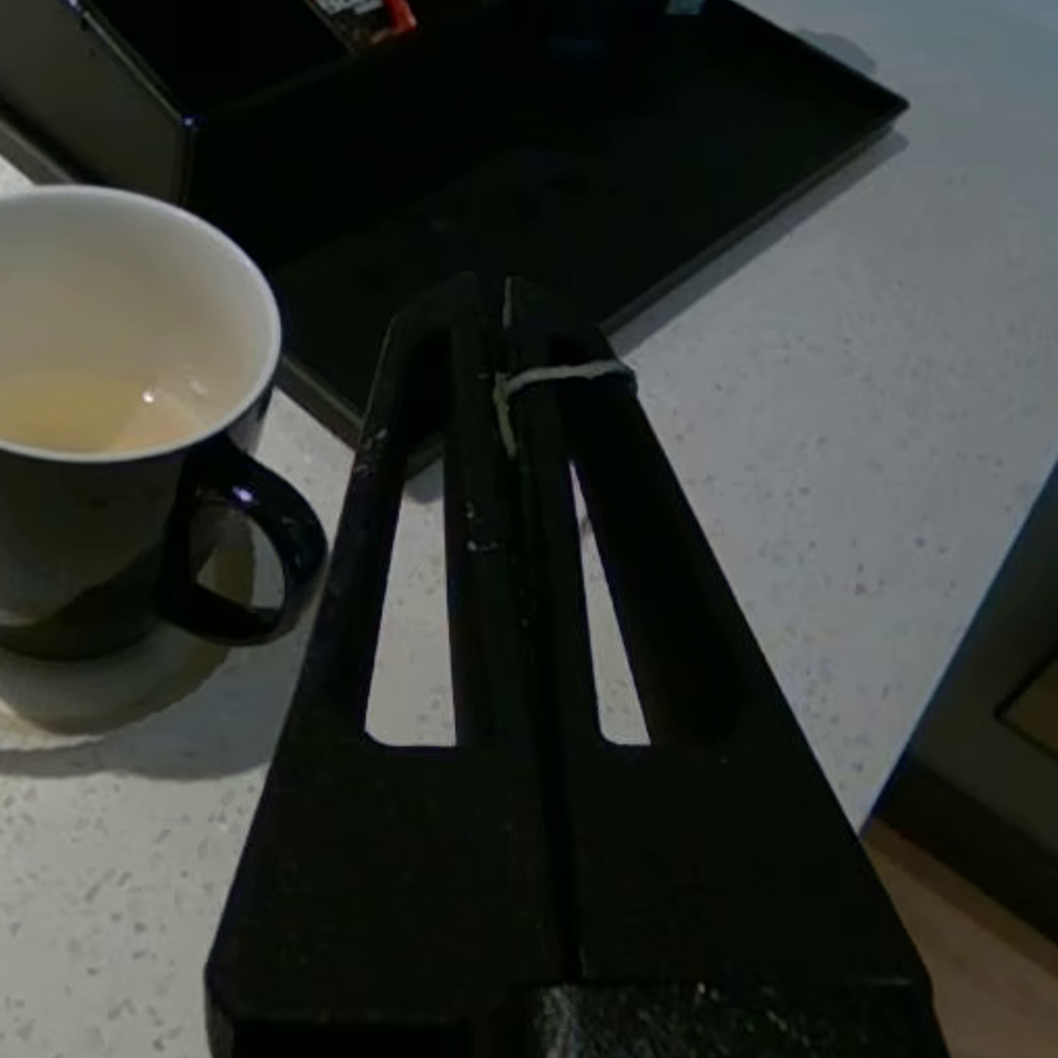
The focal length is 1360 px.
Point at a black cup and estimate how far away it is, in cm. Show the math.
Location: (73, 314)
Endpoints: (42, 191), (136, 638)
Apparent size = √((136 - 42)² + (638 - 191)²) = 457 px
True size ≈ 11.3 cm
Distance = focal length × true size / apparent size = 1360 × 11.3 / 457 = 33.6 cm
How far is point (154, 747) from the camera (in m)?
0.343
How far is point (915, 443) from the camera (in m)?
0.480
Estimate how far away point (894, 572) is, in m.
0.437
